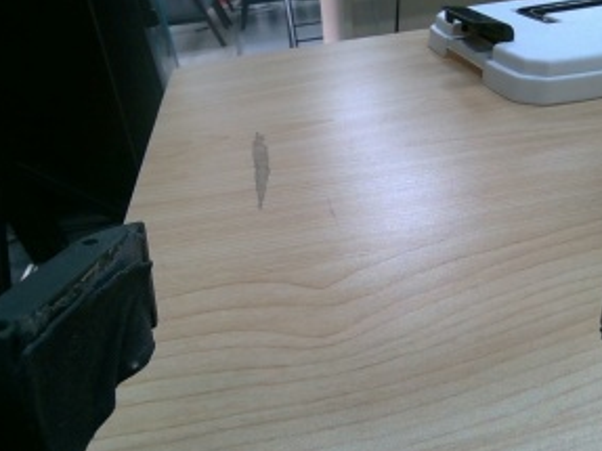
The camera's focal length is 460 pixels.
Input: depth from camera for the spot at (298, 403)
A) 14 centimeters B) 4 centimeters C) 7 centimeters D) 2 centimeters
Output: A
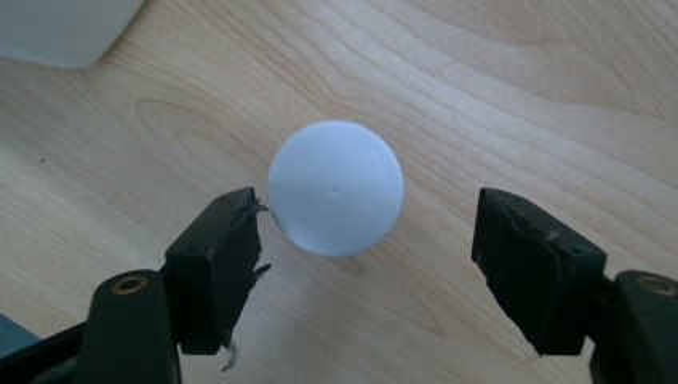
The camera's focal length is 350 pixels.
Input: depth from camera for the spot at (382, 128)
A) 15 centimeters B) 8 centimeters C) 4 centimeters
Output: A
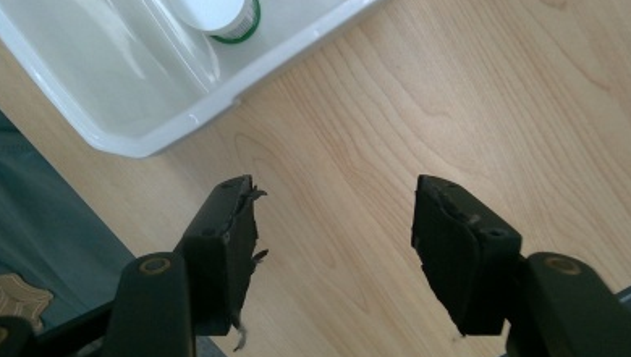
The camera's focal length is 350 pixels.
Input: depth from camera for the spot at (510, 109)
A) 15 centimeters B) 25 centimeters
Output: B
